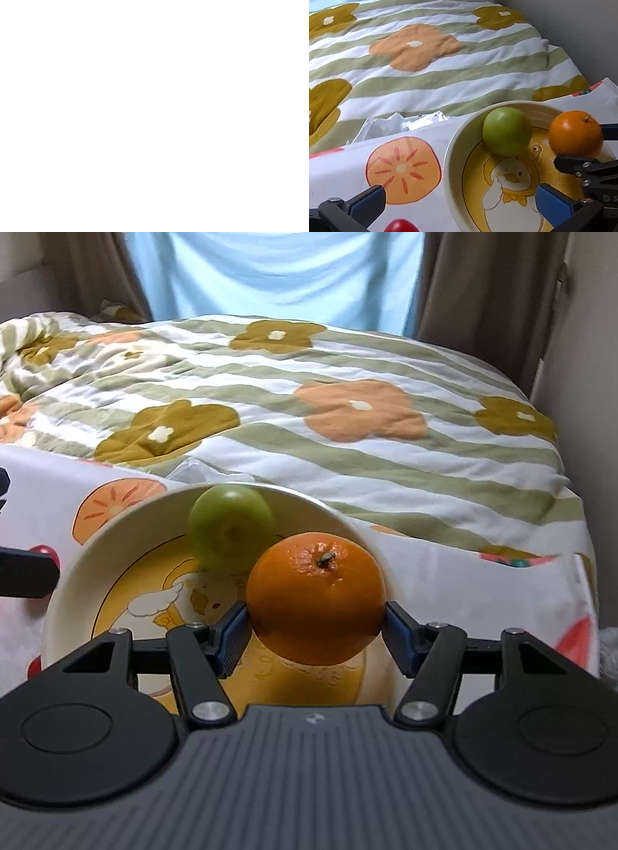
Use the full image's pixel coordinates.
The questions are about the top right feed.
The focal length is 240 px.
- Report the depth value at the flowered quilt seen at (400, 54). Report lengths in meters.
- 0.691 meters
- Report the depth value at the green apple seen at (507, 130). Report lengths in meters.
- 0.244 meters
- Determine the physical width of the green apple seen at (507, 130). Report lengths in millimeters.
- 55 millimeters
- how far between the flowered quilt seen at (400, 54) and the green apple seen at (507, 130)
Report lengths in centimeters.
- 55.6 centimeters
